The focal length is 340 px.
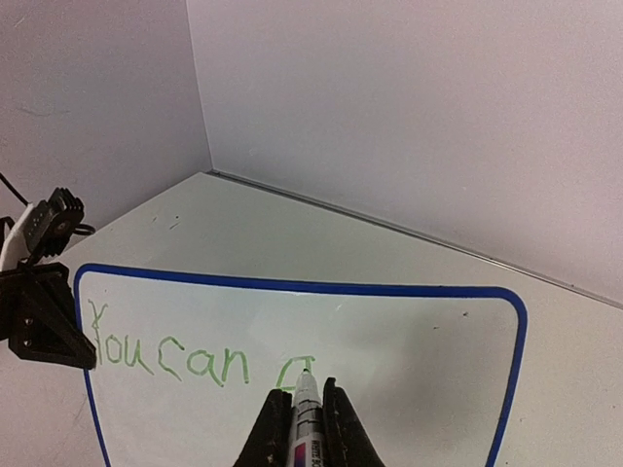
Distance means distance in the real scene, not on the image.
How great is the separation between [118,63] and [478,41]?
63.8cm

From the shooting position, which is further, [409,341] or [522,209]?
[522,209]

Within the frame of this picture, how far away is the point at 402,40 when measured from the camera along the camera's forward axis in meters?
0.414

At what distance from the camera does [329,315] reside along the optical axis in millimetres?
173

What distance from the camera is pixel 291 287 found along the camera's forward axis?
17.7 centimetres

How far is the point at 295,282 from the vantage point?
17.7 centimetres

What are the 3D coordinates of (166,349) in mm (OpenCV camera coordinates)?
(-88, 74, 193)

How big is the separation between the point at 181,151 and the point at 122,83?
0.224 meters

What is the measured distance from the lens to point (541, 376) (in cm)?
29.6

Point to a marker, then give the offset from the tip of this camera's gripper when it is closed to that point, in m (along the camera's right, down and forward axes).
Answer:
(307, 423), offset (-0.002, -0.005, -0.021)

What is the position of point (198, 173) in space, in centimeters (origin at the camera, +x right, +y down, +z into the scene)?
(-26.8, -15.1, 80.5)

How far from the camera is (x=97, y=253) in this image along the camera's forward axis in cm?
55.2

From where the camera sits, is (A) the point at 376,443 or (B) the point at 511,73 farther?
(B) the point at 511,73

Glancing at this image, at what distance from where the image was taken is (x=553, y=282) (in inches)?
17.12

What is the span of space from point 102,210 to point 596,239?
2.942 ft

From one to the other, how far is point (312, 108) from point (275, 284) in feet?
1.526

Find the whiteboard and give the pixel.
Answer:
(419, 390)

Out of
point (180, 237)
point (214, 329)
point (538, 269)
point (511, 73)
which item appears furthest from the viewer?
point (180, 237)

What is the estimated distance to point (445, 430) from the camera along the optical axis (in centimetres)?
15.9
